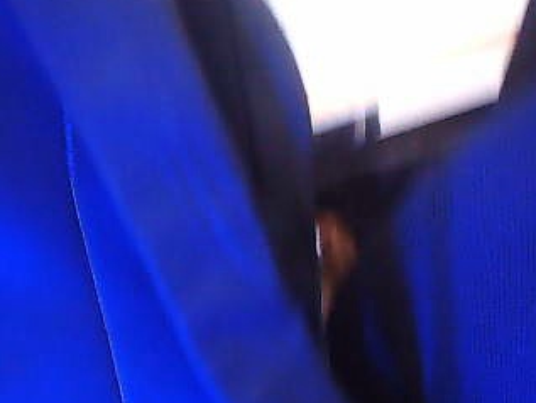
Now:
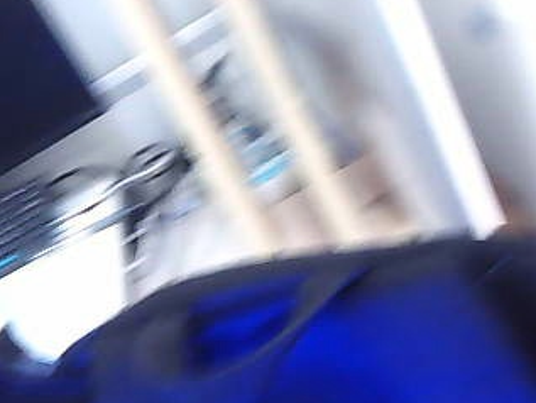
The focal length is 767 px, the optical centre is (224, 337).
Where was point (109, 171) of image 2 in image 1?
out of view
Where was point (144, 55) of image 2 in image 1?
out of view
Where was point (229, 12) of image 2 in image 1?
out of view
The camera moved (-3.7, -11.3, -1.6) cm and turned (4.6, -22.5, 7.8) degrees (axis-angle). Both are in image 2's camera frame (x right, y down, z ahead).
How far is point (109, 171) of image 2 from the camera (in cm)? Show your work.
Same point in image 1: out of view, so can't triangulate
Depth by eye ≈ 105.3 cm
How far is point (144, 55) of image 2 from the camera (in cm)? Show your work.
Same point in image 1: out of view, so can't triangulate
Depth by eye ≈ 52.7 cm
